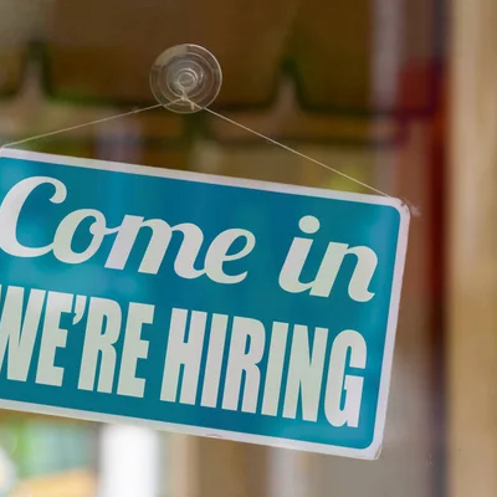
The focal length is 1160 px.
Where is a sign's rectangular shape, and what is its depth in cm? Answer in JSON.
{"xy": [180, 303], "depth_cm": 67.3}
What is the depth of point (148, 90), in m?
0.745
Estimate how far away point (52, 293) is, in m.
0.681
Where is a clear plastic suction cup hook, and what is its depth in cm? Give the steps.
Location: (185, 78)
Endpoints: (150, 87), (221, 70)
Span in the image = √((221 - 150)² + (87 - 70)²) = 73 px
Actual span ≈ 4.6 cm
Depth = focal length · actual span / span in the image = 1160 · 4.6 / 73 = 73.1 cm
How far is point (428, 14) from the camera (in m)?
0.760
